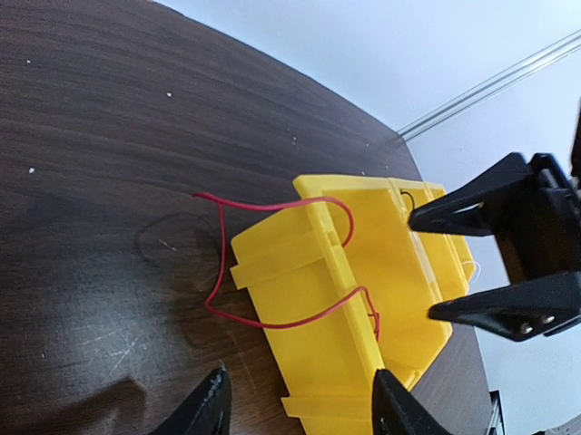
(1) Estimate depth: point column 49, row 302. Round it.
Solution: 4 inches.
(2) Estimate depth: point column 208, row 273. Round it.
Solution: 7 inches.
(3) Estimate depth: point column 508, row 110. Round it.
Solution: 23 inches.
